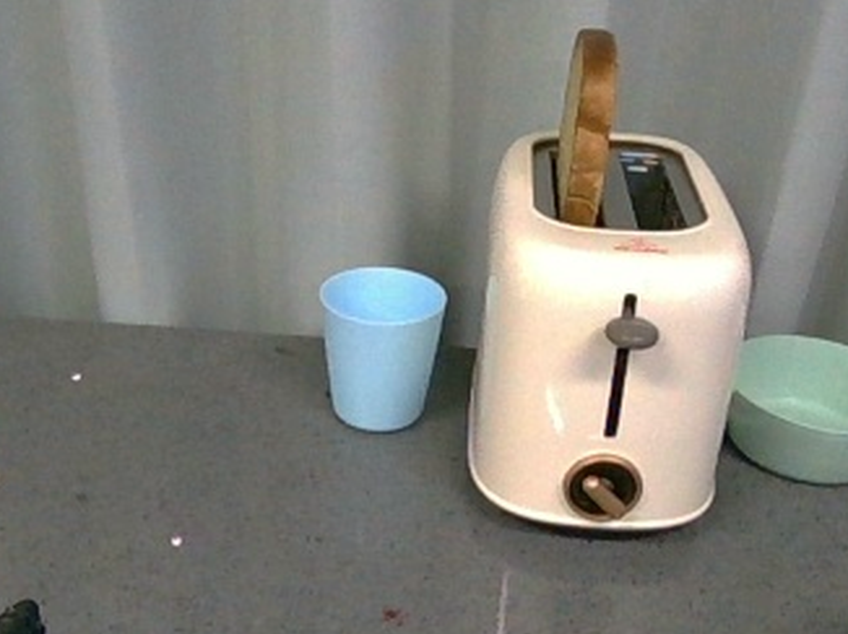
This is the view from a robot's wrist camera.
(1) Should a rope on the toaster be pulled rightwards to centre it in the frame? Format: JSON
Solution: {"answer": "no"}
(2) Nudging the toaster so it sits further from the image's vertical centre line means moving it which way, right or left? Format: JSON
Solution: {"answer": "right"}
